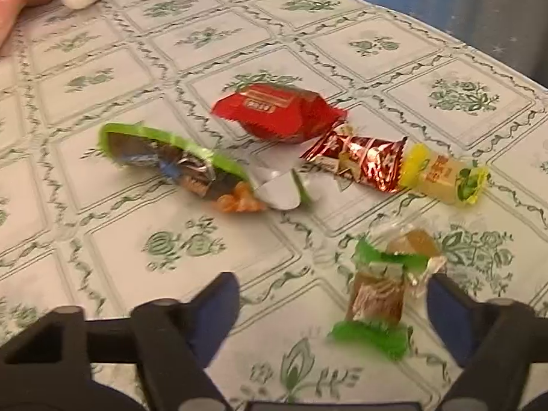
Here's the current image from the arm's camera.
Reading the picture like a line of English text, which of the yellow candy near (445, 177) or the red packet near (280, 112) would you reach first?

the red packet

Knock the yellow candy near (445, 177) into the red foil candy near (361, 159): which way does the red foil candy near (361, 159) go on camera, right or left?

left

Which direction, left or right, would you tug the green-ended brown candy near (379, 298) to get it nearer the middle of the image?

left

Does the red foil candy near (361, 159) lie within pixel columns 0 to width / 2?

no

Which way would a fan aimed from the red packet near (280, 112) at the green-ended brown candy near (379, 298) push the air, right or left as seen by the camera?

right

